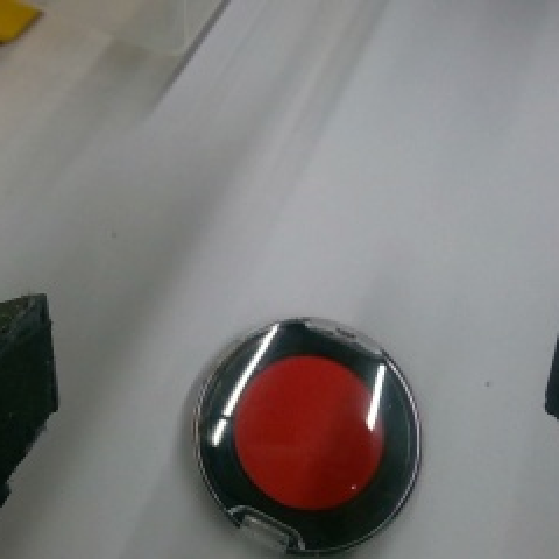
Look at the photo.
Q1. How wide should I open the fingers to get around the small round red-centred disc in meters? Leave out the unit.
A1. 0.039

